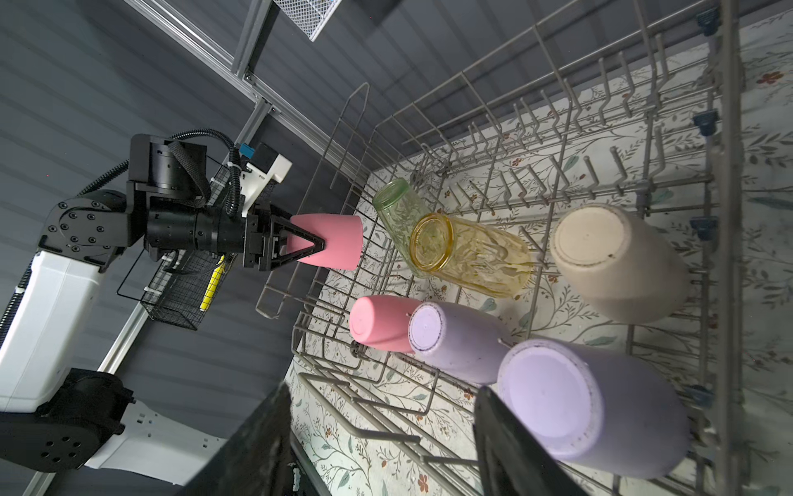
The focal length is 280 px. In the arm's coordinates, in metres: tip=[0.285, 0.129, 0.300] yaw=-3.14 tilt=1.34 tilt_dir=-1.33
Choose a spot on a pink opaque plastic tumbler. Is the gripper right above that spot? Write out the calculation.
Pink opaque plastic tumbler: pixel (381, 314)
Going straight down, the gripper lands at: (615, 477)
Offset right in the image: about -0.161 m
Offset up in the image: about 0.165 m
Image right, in the arm's axes = (cos(yaw), sin(yaw)) = (cos(-3.14), sin(-3.14)) = (-1.000, -0.002)
Image up, in the arm's axes = (-sin(yaw), cos(yaw)) = (0.002, -1.000)
Move = offset right * image right + offset up * image up = -0.161 * (-1.000, -0.002) + 0.165 * (0.002, -1.000) = (0.161, -0.165) m
New position = tip + move = (0.285, 0.129) + (0.161, -0.165) = (0.446, -0.036) m
Distance to move = sqrt(0.161^2 + (-0.165)^2) = 0.231 m
Lined up (within 0.02 m)? 0.231 >= 0.02, so no
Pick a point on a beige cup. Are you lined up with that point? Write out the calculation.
Beige cup: pixel (626, 271)
Going straight down, the gripper lands at: (615, 477)
Offset right in the image: about 0.086 m
Offset up in the image: about 0.087 m
Image right, in the arm's axes = (cos(yaw), sin(yaw)) = (cos(-3.14), sin(-3.14)) = (-1.000, -0.002)
Image up, in the arm's axes = (-sin(yaw), cos(yaw)) = (0.002, -1.000)
Move = offset right * image right + offset up * image up = 0.086 * (-1.000, -0.002) + 0.087 * (0.002, -1.000) = (-0.086, -0.087) m
New position = tip + move = (0.285, 0.129) + (-0.086, -0.087) = (0.199, 0.042) m
Distance to move = sqrt((-0.086)^2 + (-0.087)^2) = 0.122 m
Lined up (within 0.02 m)? 0.122 >= 0.02, so no
